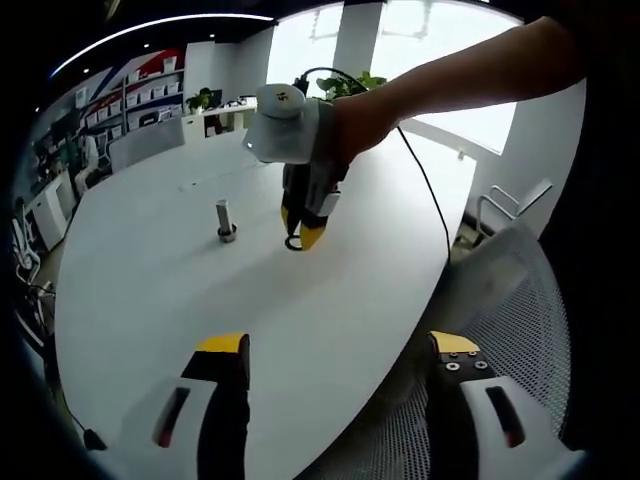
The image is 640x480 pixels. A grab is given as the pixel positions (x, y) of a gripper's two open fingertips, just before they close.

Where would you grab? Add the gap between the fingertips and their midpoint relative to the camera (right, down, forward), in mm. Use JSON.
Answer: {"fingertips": [[211, 222], [238, 216]], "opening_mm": 45, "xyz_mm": [-170, -41, 303]}

